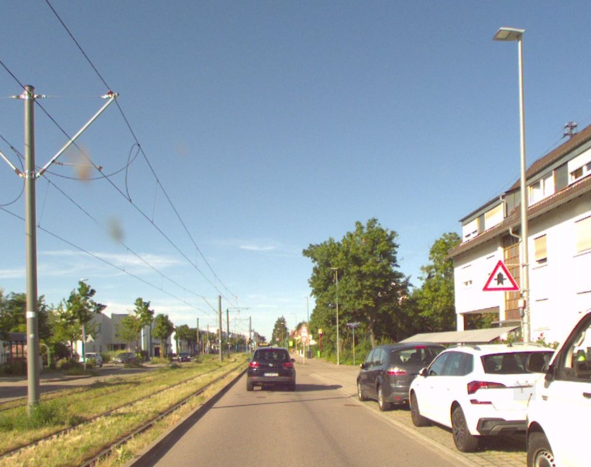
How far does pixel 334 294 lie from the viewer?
164 feet

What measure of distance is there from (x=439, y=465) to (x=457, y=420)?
124 centimetres

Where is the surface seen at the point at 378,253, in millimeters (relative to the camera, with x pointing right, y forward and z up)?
(7189, 48060, -1947)

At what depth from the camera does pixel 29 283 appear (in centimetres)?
1117

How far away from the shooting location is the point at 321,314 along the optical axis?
52.7 metres

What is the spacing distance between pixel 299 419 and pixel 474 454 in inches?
190

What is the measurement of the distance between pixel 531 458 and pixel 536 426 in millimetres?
359

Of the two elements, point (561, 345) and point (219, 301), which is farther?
point (219, 301)

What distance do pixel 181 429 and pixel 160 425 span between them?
0.85 meters

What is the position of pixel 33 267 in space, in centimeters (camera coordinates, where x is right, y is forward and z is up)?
(-561, 1126, -72)

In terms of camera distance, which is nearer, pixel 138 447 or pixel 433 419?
pixel 138 447

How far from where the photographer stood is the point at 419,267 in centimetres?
4956

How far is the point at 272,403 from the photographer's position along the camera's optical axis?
48.2 feet

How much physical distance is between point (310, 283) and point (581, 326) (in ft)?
158

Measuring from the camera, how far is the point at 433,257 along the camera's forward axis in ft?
171

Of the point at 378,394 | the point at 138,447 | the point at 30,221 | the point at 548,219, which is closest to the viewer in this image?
the point at 138,447

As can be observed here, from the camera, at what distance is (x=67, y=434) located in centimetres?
931

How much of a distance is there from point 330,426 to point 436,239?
4258 centimetres

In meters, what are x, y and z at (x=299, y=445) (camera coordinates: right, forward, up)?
(0.06, 8.11, -3.32)

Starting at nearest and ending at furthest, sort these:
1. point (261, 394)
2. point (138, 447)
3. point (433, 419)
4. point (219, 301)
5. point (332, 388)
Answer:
point (138, 447) → point (433, 419) → point (261, 394) → point (332, 388) → point (219, 301)

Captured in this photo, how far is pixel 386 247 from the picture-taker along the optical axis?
46.8 metres

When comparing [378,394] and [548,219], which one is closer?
[378,394]

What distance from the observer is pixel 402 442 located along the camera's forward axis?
831cm
